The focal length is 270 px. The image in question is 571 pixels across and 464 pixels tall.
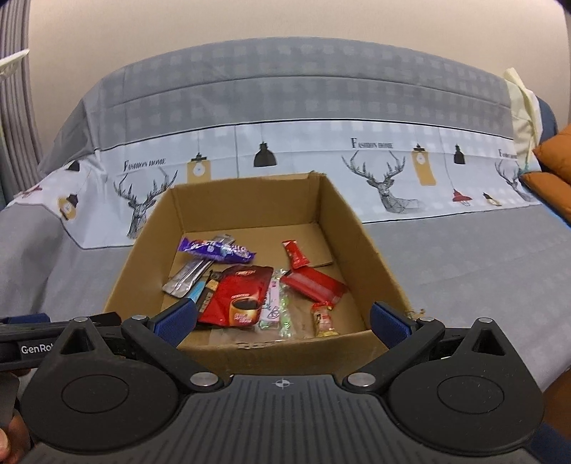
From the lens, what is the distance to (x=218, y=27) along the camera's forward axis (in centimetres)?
64.8

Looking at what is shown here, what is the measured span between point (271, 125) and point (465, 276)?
0.581m

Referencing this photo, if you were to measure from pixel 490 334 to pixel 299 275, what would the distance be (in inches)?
12.47

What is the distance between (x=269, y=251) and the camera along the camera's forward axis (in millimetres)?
461

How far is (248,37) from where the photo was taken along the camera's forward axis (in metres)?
0.678

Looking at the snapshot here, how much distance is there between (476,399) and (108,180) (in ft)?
2.685

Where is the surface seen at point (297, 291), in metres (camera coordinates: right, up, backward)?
(0.019, -0.073, -0.366)

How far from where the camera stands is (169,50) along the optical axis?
26.29 inches

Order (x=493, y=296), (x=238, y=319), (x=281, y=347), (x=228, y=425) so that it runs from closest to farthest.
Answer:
1. (x=228, y=425)
2. (x=281, y=347)
3. (x=238, y=319)
4. (x=493, y=296)

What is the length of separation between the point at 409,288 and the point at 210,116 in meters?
0.621

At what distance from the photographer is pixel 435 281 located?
1.347 ft

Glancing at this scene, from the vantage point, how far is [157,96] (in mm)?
607

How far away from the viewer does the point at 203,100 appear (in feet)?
2.054

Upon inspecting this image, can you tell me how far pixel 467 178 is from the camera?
70.8 centimetres

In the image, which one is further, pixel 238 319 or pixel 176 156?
pixel 176 156

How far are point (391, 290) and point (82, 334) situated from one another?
24.4 centimetres

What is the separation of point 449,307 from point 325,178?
0.308 metres

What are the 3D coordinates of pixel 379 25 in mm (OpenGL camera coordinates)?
(335, 746, -665)

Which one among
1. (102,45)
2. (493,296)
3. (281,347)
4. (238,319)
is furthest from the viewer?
(102,45)

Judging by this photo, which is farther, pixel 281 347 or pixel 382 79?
pixel 382 79

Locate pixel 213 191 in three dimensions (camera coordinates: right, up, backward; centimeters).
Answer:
(-12.9, 8.7, -47.5)

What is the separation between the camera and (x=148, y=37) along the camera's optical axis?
2.057ft

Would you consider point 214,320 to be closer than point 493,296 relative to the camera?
Yes
